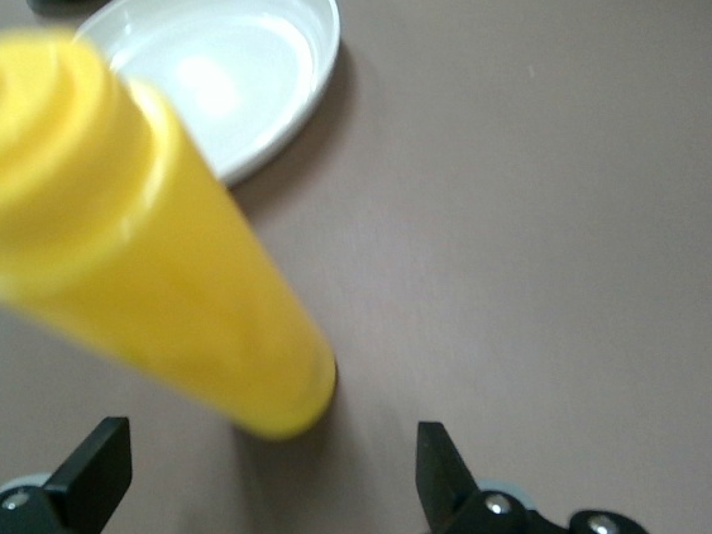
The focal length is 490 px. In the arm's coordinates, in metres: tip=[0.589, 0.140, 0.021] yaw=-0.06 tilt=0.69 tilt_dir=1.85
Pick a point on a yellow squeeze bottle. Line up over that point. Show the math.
Yellow squeeze bottle: at (77, 210)
Spot straight below the gripper: (278, 432)
Error right in the image ≈ 0.008 m (measured parallel to the ground, though from here the point appears left of the landing spot)
Error up in the image ≈ 0.011 m
Image right, in the arm's axes = (cos(yaw), sin(yaw)) = (cos(-0.06), sin(-0.06)) = (0.998, -0.060)
Image up, in the arm's axes = (-sin(yaw), cos(yaw)) = (0.060, 0.998)
Move = error right × image right + error up × image up = 0.008 × (0.998, -0.060) + 0.011 × (0.060, 0.998) = (0.009, 0.010) m
Target = tip + move = (0.589, 0.140) + (0.009, 0.010) = (0.598, 0.150) m
Length of the move = √(0.009² + 0.010²) = 0.013 m
Lined up before the move (within 0.02 m)? 0.013 < 0.02, so yes
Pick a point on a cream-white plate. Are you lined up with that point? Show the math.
Cream-white plate: at (235, 36)
Spot straight below the gripper: (278, 432)
Error right in the image ≈ -0.040 m
Error up in the image ≈ 0.248 m
Image right, in the arm's axes = (cos(yaw), sin(yaw)) = (cos(-0.06), sin(-0.06)) = (0.998, -0.060)
Image up, in the arm's axes = (-sin(yaw), cos(yaw)) = (0.060, 0.998)
Move = error right × image right + error up × image up = -0.040 × (0.998, -0.060) + 0.248 × (0.060, 0.998) = (-0.025, 0.250) m
Target = tip + move = (0.589, 0.140) + (-0.025, 0.250) = (0.564, 0.390) m
Length of the move = √((-0.025)² + 0.250²) = 0.251 m
Lined up (within 0.02 m)? 0.251 ≥ 0.02, so no
